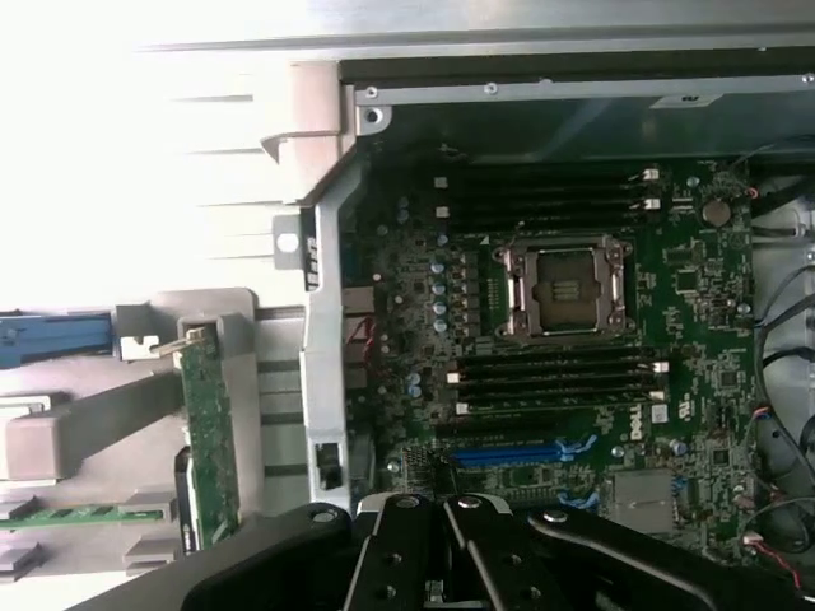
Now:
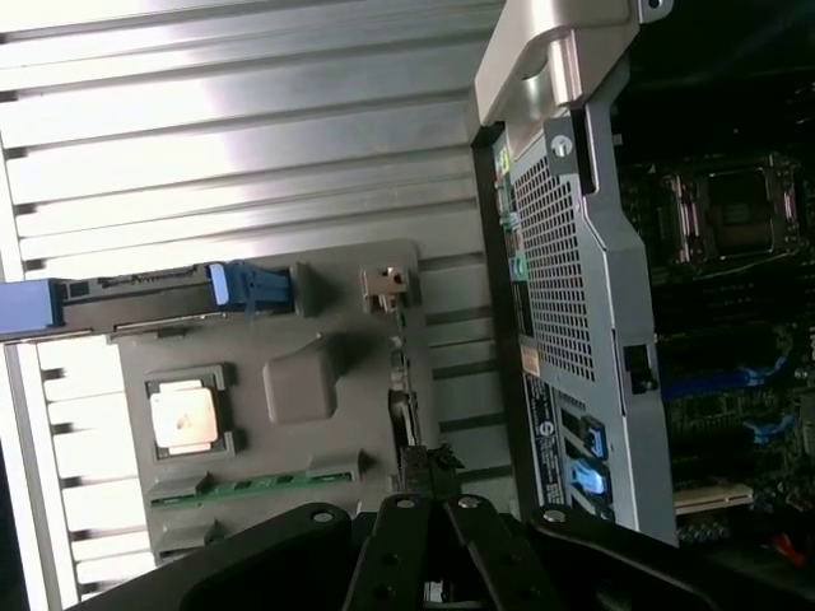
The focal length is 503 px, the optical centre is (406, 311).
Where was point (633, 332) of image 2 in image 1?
[326, 431]
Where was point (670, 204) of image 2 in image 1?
[501, 276]
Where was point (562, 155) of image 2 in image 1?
[288, 251]
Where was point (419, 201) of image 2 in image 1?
[262, 252]
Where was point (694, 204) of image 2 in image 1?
[522, 279]
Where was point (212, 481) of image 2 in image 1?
[34, 507]
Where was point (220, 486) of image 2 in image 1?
[39, 513]
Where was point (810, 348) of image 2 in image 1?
[630, 427]
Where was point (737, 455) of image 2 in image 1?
hidden
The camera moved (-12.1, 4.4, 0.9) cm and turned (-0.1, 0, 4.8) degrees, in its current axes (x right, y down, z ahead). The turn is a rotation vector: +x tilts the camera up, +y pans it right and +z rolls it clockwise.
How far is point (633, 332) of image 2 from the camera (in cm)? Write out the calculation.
In image 1: (326, 431)
Lens distortion: small
With the camera's turn undone = (326, 431) rotated by (0.1, 0, -4.8) degrees = (336, 436)
Parallax in x = 336 - 633 = -297 px
Pixels from centre = 336 - 406 = -70 px
Depth = (focal length · move right - pixels from centre · move ahead) / parallax = (503 · (-12.1) - (-70) · 0.9) / (-297) = (-6086.3 - (-63)) / (-297) = -6023.3 / (-297) = 20.3 cm
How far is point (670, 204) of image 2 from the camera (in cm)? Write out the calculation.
In image 1: (501, 276)
Lens distortion: small
With the camera's turn undone = (501, 276) rotated by (0.1, 0, -4.8) degrees = (498, 267)
Parallax in x = 498 - 670 = -172 px
Pixels from centre = 498 - 406 = 92 px
Depth = (focal length · move right - pixels from centre · move ahead) / parallax = (503 · (-12.1) - 92 · 0.9) / (-172) = (-6086.3 - 82.8) / (-172) = -6169.1 / (-172) = 35.9 cm
